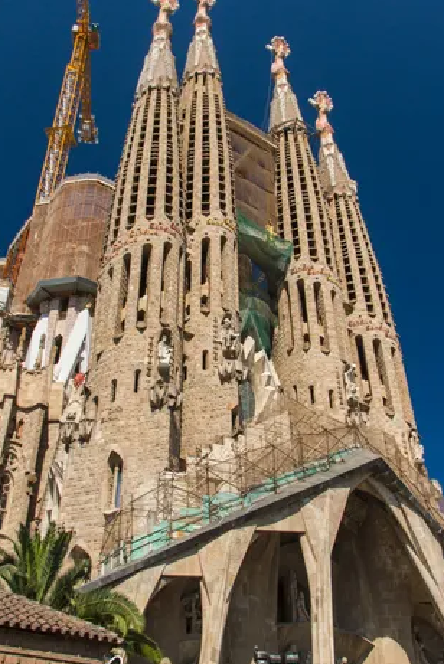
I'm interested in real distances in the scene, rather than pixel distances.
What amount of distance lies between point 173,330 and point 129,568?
11324 mm

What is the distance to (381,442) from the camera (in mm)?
28919

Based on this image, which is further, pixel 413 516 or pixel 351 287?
pixel 351 287

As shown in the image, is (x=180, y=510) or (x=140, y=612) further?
(x=180, y=510)

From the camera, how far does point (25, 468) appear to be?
2888 centimetres

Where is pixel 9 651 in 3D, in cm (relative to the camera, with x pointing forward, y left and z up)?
(1328, 395, -595)

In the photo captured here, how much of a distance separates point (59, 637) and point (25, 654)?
71 cm

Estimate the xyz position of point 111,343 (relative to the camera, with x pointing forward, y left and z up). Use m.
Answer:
(27.20, 4.24, -0.44)

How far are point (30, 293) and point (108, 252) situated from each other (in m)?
11.2

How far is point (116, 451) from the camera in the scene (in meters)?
24.0

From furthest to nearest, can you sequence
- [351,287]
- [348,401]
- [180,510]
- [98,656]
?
[351,287]
[348,401]
[180,510]
[98,656]

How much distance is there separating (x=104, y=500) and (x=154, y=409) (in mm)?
3551

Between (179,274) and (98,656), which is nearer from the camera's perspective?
(98,656)

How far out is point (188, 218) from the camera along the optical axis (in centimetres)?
3442

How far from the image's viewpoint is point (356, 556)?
25.6 metres

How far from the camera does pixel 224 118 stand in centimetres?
4018

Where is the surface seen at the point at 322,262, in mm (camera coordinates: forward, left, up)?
(38354, -5449, 3770)

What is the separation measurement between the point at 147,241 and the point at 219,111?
14.0m

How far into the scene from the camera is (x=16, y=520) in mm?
27509

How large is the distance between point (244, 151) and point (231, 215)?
12245mm

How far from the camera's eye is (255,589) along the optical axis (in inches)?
867

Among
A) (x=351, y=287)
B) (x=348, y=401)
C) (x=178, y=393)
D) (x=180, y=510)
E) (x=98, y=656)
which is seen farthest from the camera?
(x=351, y=287)

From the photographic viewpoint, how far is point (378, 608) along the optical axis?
980 inches
